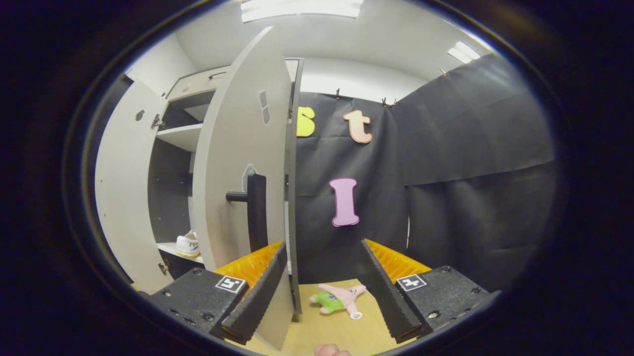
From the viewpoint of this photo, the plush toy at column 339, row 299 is 0.49 meters away.
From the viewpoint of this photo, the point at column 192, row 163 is 0.57 meters away.
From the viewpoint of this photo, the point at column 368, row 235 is 0.89 meters away.
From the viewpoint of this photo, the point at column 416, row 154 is 0.83 meters away.
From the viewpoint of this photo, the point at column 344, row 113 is 1.01 meters away.
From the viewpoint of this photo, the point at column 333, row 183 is 0.91 meters away.
